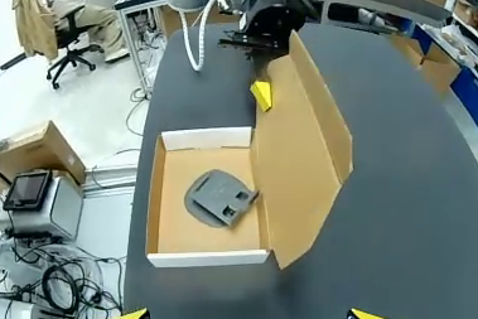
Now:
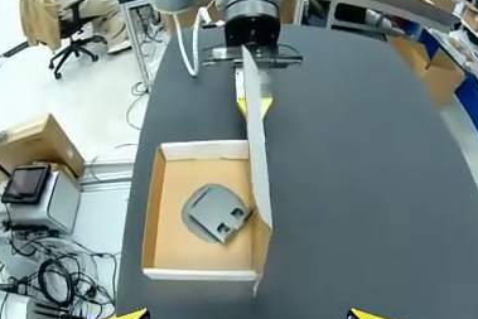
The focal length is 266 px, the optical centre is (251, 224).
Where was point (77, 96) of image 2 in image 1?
[76, 105]
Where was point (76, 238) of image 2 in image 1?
[80, 244]
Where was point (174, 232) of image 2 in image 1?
[178, 218]
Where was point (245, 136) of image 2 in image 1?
[250, 121]
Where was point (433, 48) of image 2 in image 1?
[426, 43]
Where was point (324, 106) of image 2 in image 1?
hidden
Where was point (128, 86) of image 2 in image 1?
[126, 93]
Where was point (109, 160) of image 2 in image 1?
[110, 166]
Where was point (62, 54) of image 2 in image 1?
[59, 64]
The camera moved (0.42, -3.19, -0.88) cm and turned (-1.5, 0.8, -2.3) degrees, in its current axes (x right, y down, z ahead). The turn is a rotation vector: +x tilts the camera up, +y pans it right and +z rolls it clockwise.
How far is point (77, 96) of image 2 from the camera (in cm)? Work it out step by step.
Match in image 1: (76, 105)
Lens distortion: too large to triangulate
Estimated depth ≈ 155.8 cm
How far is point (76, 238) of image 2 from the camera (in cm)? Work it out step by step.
Match in image 1: (80, 244)
Lens distortion: too large to triangulate
Estimated depth ≈ 102.8 cm
